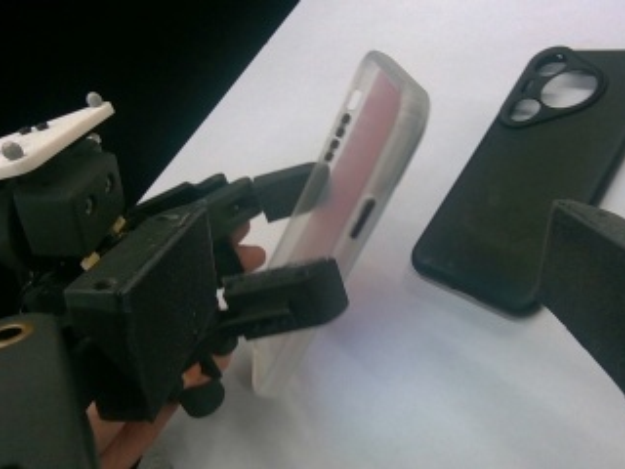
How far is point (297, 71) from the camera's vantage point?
466 mm

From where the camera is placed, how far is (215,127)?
518 mm

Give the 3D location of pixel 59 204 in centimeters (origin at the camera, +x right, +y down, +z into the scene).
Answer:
(-9.3, -1.1, 16.5)

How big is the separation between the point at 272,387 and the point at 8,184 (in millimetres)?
129

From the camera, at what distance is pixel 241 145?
454mm

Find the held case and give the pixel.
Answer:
[364,167]

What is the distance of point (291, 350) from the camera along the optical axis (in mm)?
174

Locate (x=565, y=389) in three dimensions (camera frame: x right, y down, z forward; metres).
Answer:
(0.105, 0.065, 0.168)

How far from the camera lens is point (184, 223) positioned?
0.089 metres

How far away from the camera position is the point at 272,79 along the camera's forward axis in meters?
0.495

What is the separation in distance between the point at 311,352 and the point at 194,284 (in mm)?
181

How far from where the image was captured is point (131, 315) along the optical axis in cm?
6.9

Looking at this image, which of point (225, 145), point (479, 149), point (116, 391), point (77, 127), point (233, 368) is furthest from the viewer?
point (225, 145)

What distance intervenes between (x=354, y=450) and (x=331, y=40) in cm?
40.2

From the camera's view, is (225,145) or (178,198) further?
(225,145)

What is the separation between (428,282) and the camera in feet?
0.767

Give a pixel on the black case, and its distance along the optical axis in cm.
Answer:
[540,167], 21.6 cm

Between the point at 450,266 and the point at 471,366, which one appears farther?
the point at 450,266

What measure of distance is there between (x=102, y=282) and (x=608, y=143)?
229mm
